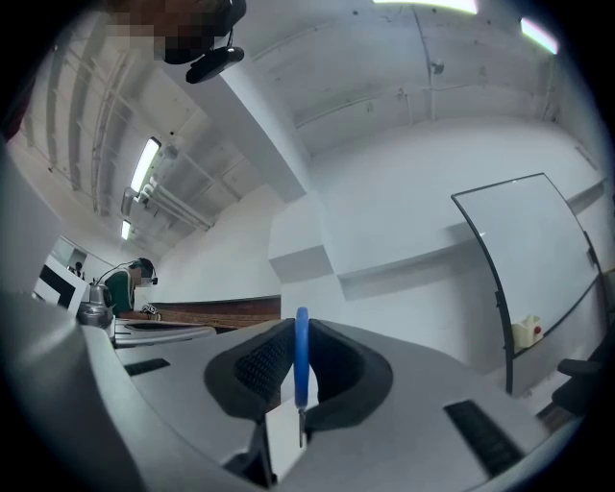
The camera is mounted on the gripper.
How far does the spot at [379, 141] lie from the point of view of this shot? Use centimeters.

around 137 centimeters

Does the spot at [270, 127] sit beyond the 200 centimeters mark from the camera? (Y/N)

N

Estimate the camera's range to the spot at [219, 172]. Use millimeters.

around 1959 millimeters

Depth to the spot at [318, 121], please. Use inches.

around 55 inches

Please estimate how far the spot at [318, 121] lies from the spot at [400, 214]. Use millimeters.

around 1451 millimeters

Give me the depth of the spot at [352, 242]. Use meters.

around 0.96 meters

